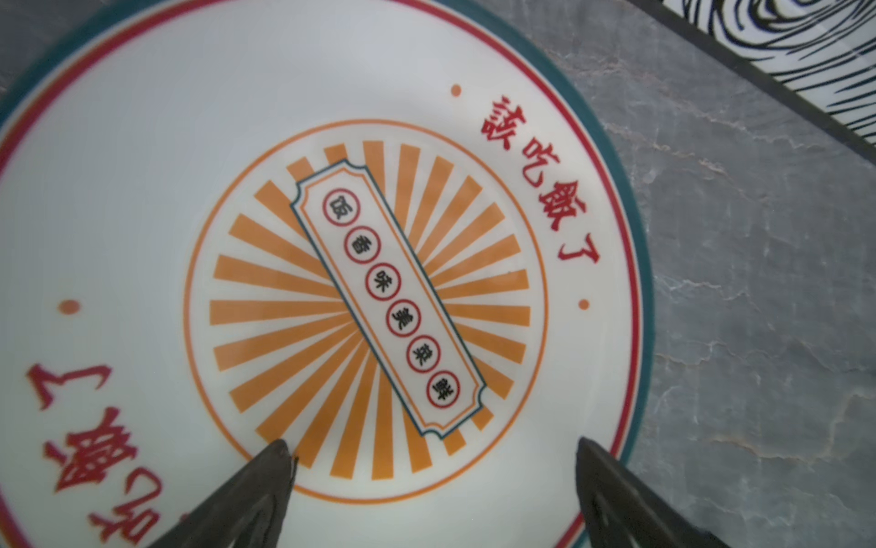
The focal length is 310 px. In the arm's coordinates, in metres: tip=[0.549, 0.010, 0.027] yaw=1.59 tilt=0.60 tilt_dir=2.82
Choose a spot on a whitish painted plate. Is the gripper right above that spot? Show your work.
Whitish painted plate: at (324, 240)
Going straight down, the gripper lands at: (423, 435)
Gap right in the image ≈ -0.035 m
Gap up in the image ≈ 0.065 m
Image right, in the arm's axes = (cos(yaw), sin(yaw)) = (cos(1.59), sin(1.59)) = (-0.019, 1.000)
Image up, in the arm's axes = (-sin(yaw), cos(yaw)) = (-1.000, -0.019)
Move = gap right * image right + gap up * image up = -0.035 * (-0.019, 1.000) + 0.065 * (-1.000, -0.019) = (-0.064, -0.036) m
Target = tip + move = (0.549, 0.010) + (-0.064, -0.036) = (0.485, -0.026) m
Length of the move = sqrt((-0.064)^2 + (-0.036)^2) = 0.073 m
Lined up (within 0.02 m)? 0.073 >= 0.02, so no
